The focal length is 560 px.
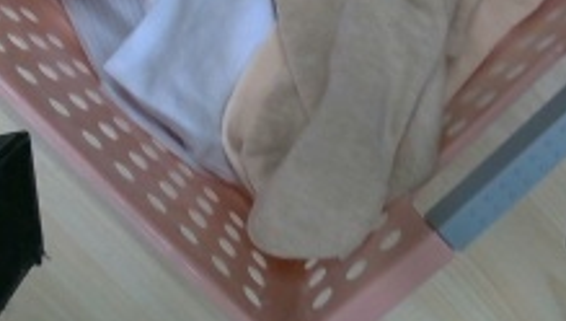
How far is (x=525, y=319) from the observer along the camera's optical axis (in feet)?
0.896

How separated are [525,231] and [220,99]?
0.152 m

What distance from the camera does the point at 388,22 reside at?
8.43 inches

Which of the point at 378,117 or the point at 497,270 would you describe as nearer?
the point at 378,117

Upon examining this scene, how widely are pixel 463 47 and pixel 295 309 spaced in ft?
0.425

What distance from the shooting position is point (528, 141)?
6.87 inches

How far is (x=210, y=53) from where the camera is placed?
22.8 centimetres

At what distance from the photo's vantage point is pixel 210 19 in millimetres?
223

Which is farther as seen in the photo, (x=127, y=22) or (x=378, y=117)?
(x=127, y=22)

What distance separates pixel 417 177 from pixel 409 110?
0.025 meters

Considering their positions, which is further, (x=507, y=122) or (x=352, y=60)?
(x=352, y=60)

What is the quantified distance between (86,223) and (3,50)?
0.348ft

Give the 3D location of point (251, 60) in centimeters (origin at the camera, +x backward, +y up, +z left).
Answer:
(-23.7, 4.3, 1.3)

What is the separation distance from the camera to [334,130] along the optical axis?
21.9cm

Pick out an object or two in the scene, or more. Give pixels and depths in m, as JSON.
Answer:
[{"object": "tan sock", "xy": [368, 84], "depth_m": 0.220}, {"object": "grey clip", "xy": [541, 146], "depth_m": 0.172}]

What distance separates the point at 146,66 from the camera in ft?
0.681

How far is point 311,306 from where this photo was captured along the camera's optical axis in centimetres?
19.4

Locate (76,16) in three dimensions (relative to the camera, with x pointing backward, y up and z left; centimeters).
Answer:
(-23.6, 6.2, 9.0)
